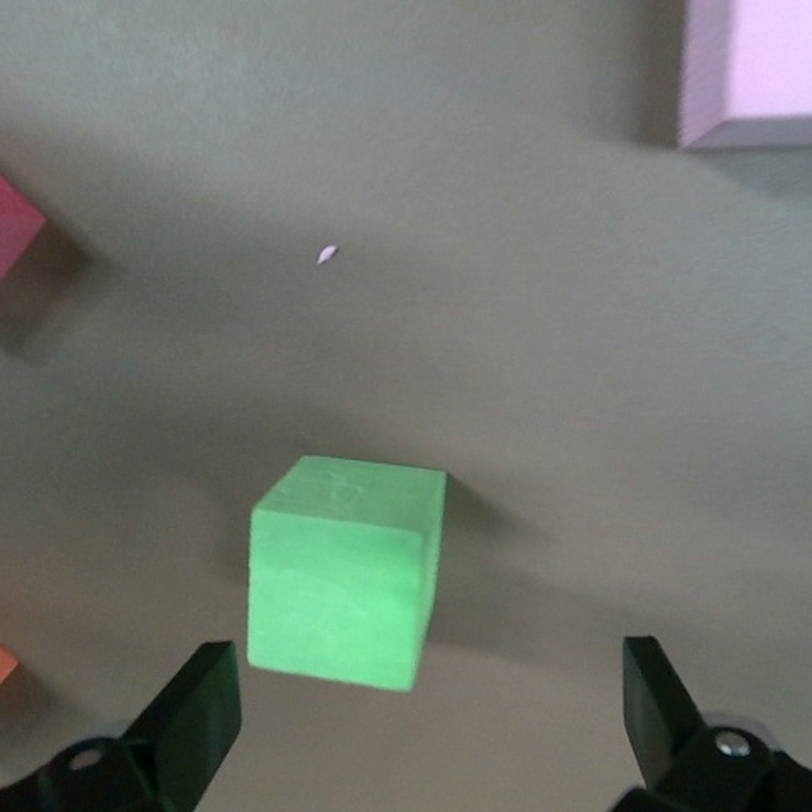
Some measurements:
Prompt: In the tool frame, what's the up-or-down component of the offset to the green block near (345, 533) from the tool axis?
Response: up by 0.6 inches

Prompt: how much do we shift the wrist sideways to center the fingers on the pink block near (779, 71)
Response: right by 3.6 inches

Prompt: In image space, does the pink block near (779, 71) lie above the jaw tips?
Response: yes

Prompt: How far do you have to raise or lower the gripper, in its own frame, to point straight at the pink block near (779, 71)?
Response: up by 5.8 inches

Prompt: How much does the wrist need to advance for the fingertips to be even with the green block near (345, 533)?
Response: ~1.6 inches

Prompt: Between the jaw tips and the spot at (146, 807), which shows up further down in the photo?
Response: the spot at (146, 807)

